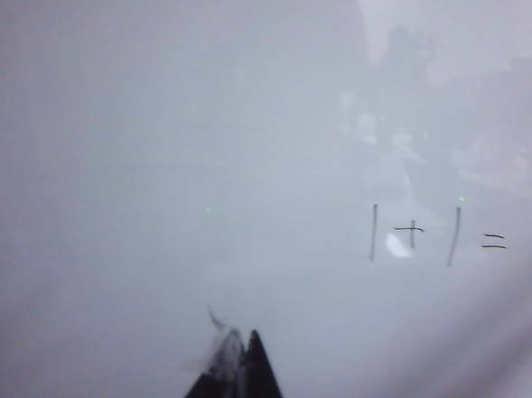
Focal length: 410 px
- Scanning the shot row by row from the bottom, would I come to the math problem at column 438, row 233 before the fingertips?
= no
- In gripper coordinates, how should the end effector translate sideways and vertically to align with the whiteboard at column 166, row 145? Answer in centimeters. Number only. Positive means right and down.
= [-10.6, +8.2]
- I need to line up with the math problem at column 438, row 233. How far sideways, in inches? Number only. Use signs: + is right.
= +7.1
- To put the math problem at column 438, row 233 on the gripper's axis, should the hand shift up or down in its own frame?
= down
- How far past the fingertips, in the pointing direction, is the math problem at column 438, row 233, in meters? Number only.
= 0.309
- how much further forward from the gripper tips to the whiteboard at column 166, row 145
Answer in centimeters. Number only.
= 29.9
